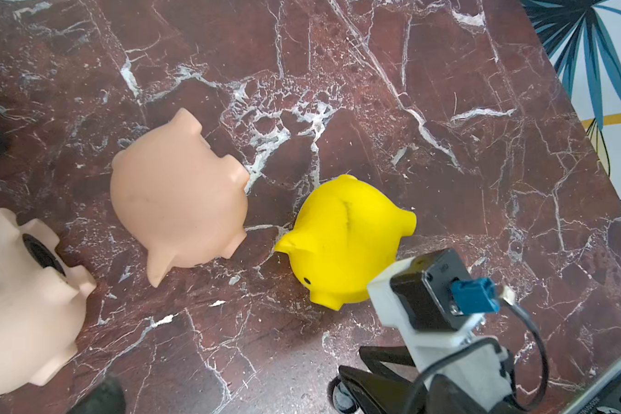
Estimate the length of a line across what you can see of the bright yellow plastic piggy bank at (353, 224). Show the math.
Actual size ≈ 10.3 cm
Endpoints: (310, 290), (377, 189)
Apparent size = sqrt((377 - 310)^2 + (290 - 189)^2) = 121 px
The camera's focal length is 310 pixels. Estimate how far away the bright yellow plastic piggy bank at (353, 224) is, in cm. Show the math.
Depth = focal length * actual size / apparent size = 310 * 10.3 / 121 = 26.4 cm
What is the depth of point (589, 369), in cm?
41.7
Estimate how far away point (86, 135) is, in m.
0.315
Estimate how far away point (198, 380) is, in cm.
29.9
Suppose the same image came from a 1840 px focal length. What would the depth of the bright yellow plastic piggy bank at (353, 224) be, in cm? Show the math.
Depth = focal length * actual size / apparent size = 1840 * 10.3 / 121 = 156.6 cm
